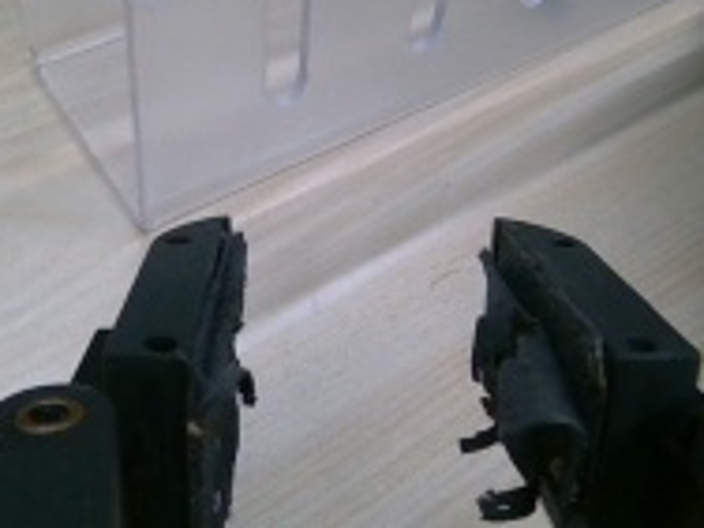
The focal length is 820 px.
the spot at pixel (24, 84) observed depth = 21.0cm
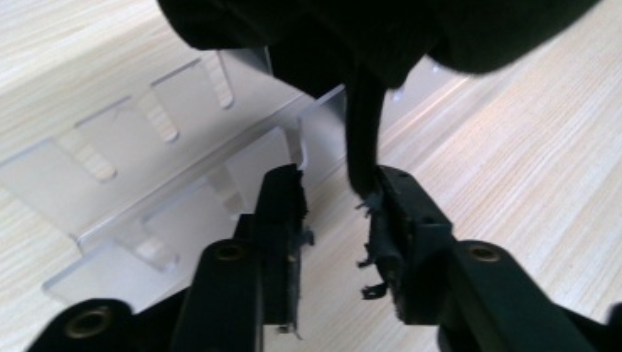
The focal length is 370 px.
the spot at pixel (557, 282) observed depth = 18.9cm
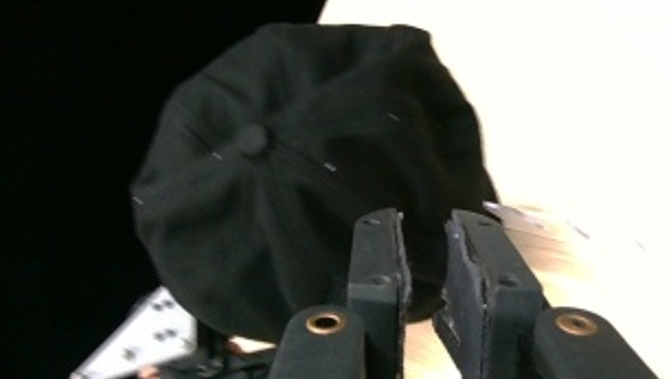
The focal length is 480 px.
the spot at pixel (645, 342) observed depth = 29.9cm
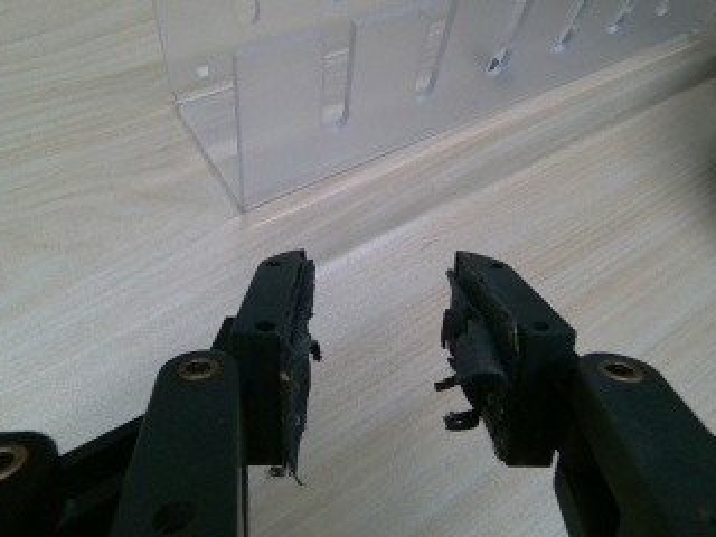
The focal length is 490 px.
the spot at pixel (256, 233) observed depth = 17.9cm
